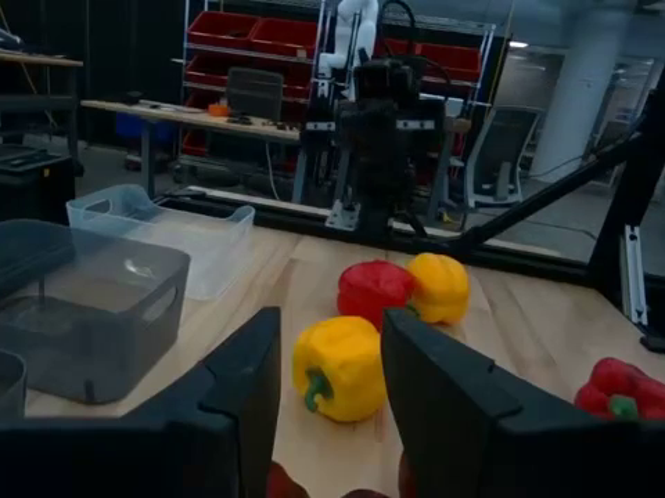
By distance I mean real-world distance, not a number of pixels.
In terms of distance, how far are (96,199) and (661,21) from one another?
5225 mm

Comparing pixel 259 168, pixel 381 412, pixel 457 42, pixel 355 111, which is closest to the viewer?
pixel 381 412

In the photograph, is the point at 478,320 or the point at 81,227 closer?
the point at 81,227

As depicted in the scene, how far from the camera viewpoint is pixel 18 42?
3.150 metres

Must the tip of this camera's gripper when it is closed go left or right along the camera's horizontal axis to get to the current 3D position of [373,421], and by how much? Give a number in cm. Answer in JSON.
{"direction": "right", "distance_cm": 3.1}

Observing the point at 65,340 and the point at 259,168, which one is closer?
the point at 65,340

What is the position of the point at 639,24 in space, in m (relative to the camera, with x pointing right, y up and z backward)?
(2.717, 2.003, -4.201)

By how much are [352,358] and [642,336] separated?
1.504 ft

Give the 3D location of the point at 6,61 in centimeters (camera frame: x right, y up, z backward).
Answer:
(-227.3, 131.1, -293.8)

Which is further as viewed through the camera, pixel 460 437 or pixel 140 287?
pixel 140 287

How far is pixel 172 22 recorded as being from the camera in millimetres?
3421

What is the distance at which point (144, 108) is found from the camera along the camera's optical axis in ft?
9.499

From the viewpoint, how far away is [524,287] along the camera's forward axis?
2.321 feet

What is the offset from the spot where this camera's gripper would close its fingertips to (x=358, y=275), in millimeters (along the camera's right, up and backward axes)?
(25, -9, -378)

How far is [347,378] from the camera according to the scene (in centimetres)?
33.3

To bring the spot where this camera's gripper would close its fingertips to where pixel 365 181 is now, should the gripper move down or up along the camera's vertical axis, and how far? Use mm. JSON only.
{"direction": "up", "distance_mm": 127}

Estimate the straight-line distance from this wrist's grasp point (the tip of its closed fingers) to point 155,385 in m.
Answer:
0.301

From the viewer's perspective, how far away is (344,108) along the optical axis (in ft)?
1.877

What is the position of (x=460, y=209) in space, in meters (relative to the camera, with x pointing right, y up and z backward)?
(0.806, 0.250, -2.922)

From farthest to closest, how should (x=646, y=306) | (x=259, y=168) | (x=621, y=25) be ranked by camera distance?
(x=621, y=25) > (x=259, y=168) > (x=646, y=306)

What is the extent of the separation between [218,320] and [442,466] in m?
0.419

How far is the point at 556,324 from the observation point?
595 millimetres

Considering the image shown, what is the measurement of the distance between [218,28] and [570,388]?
3.685 m

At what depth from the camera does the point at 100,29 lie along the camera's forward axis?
133.04 inches

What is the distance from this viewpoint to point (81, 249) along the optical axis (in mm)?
427

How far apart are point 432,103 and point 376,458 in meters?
0.405

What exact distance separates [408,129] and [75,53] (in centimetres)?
380.9
